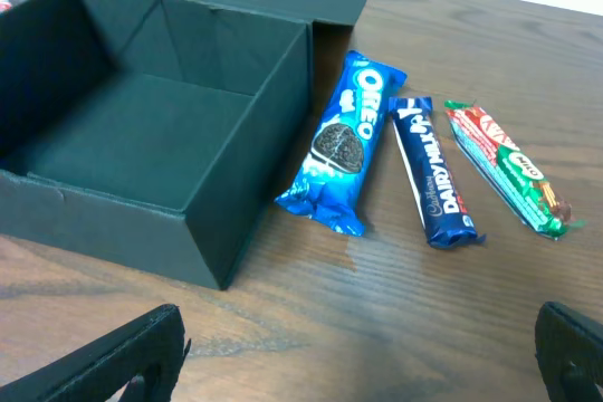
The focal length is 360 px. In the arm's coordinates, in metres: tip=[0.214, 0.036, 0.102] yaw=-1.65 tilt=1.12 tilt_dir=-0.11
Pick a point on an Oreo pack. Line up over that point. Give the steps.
Oreo pack: pixel (321, 195)
Where the gripper would land: below the picture
Gap right in the picture ≈ -0.017 m
Gap up in the picture ≈ 0.108 m
Picture right, in the arm's axes = (cos(yaw), sin(yaw)) = (cos(-1.65), sin(-1.65)) = (-0.079, -0.997)
Picture up, in the arm's axes = (-sin(yaw), cos(yaw)) = (0.997, -0.079)
Move = gap right × picture right + gap up × picture up = -0.017 × (-0.079, -0.997) + 0.108 × (0.997, -0.079) = (0.109, 0.008) m
Target = tip + move = (0.214, 0.036) + (0.109, 0.008) = (0.323, 0.044) m
Length of the move = √(0.109² + 0.008²) = 0.109 m
Lined up before moving (within 0.02 m)? 0.109 ≥ 0.02, so no
